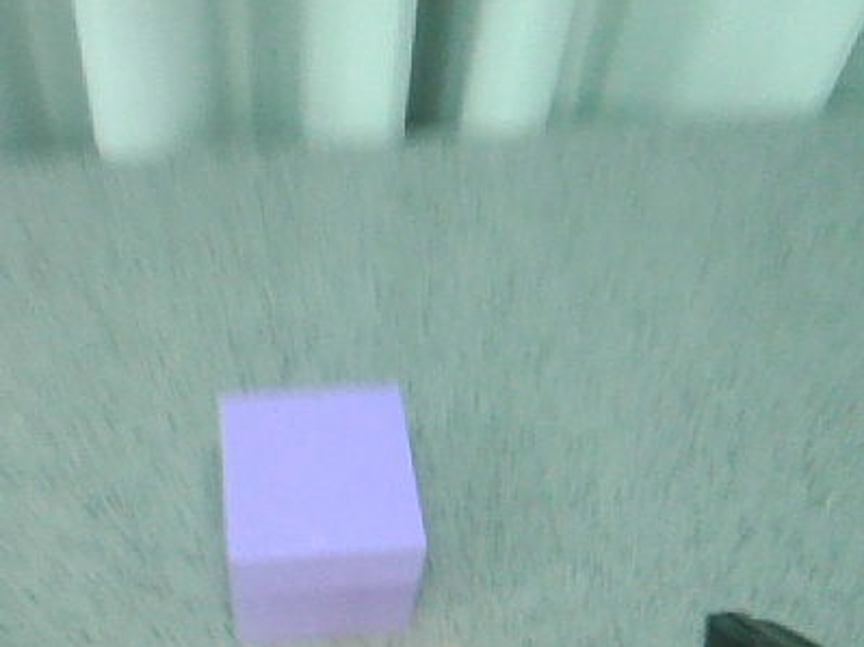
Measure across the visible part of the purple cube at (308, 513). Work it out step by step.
Real size: about 5.9 cm
Edges: (227, 519), (419, 505)
Size in pixels = sqrt((419 - 227)^2 + (519 - 505)^2) = 193 px
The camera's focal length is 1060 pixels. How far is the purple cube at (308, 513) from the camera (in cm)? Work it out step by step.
Distance = focal length * real size / size in pixels = 1060 * 5.9 / 193 = 32.4 cm
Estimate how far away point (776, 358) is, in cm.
43.8
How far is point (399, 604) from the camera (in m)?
0.347
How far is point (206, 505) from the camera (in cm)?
39.5
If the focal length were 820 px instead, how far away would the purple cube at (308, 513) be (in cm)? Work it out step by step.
Distance = focal length * real size / size in pixels = 820 * 5.9 / 193 = 25.1 cm
